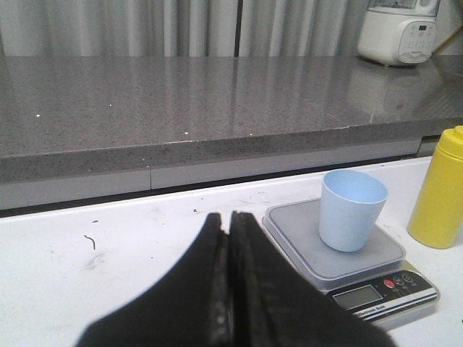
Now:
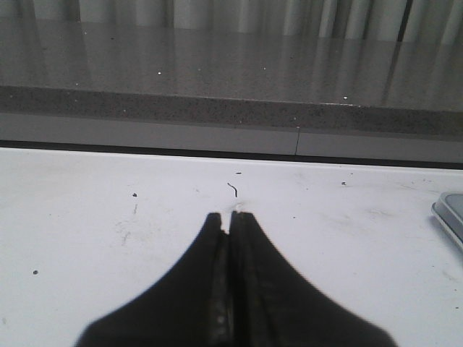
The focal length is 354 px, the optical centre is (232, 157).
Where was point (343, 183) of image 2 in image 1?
[194, 210]
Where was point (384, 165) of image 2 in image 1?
[228, 184]
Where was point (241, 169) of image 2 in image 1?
[98, 216]
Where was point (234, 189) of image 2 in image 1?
[92, 241]
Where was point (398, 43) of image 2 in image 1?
[236, 58]
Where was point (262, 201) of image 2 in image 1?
[121, 247]
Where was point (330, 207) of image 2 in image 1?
[183, 238]
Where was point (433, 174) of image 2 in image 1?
[266, 185]
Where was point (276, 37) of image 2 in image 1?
[122, 59]
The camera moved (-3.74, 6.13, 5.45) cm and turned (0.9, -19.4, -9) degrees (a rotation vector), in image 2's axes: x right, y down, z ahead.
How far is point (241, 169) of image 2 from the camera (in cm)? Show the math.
Match in image 1: (98, 216)
Lens distortion: small
Without the rotation = (98, 216) rotated by (-0.9, 19.4, 9) degrees = (216, 206)
Shift in y = 206 − 169 = 37 px
Pixels from centre = 206 − 157 = 49 px
Depth = (focal length × move down − pixels from centre × move ahead) ÷ shift = (354 × 6.13 − 49 × 5.45) ÷ 37 = (2170.02 − 267.05) ÷ 37 = 1902.97 ÷ 37 = 51.4 cm
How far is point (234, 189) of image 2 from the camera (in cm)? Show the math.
Match in image 1: (92, 241)
Lens distortion: small
Without the rotation = (92, 241) rotated by (-0.9, 19.4, 9) degrees = (207, 228)
Shift in y = 228 − 189 = 39 px
Pixels from centre = 228 − 157 = 71 px
Depth = (focal length × move down − pixels from centre × move ahead) ÷ shift = (354 × 6.13 − 71 × 5.45) ÷ 39 = (2170.02 − 386.95) ÷ 39 = 1783.07 ÷ 39 = 45.7 cm
